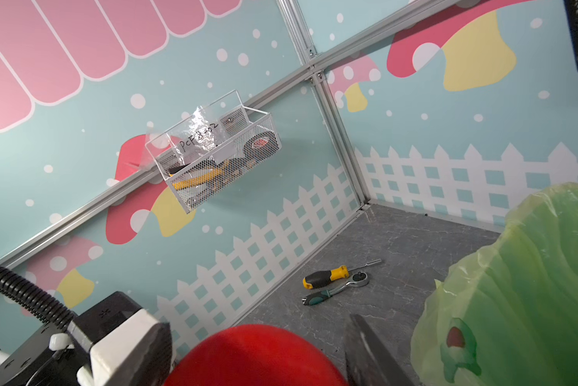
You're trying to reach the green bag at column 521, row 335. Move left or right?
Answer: right
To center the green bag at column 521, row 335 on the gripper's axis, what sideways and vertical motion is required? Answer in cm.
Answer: 18.9 to the right, 7.6 down
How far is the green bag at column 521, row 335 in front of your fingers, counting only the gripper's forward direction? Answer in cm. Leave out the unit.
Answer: 6.1
